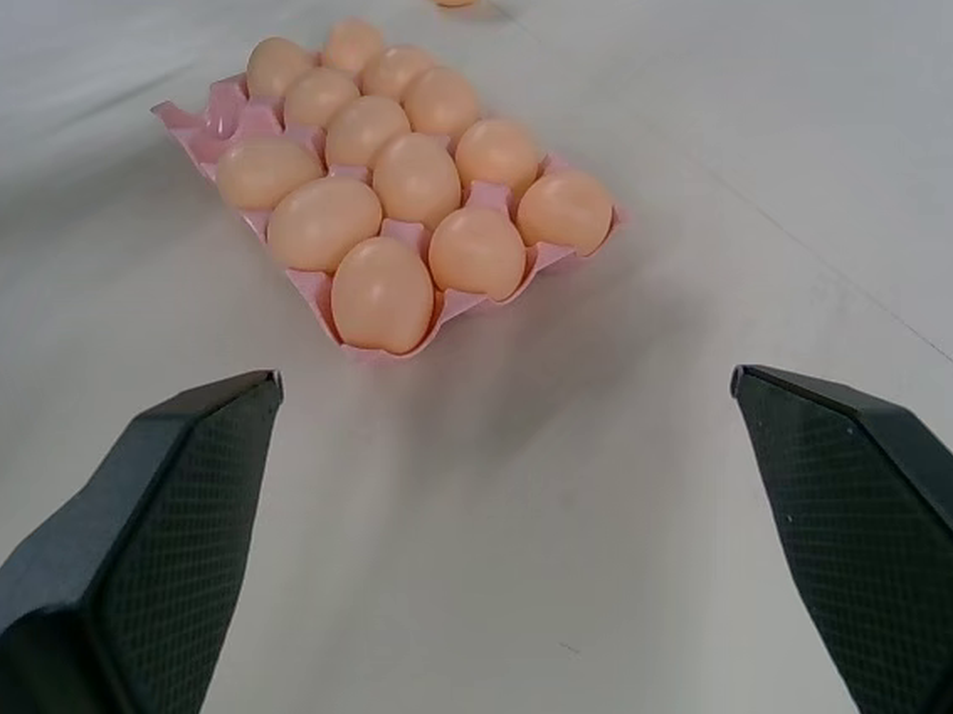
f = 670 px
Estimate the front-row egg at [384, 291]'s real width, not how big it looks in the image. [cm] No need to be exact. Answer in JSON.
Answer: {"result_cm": 4}
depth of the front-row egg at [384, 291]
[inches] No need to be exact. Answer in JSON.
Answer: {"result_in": 10}
